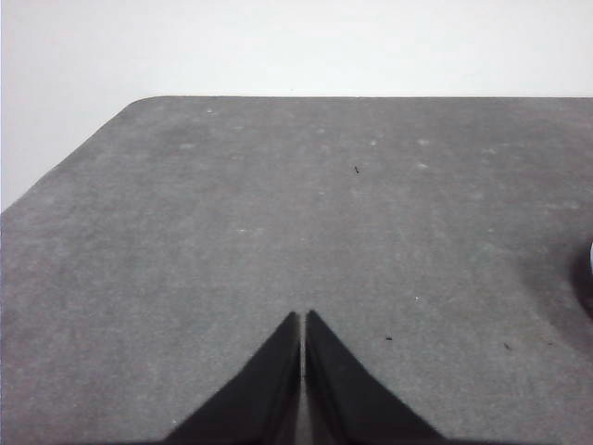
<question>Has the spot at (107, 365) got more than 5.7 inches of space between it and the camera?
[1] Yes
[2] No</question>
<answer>1</answer>
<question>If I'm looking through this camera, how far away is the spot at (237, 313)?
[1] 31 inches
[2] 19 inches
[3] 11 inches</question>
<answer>3</answer>
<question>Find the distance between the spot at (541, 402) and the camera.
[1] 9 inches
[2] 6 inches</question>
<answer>1</answer>
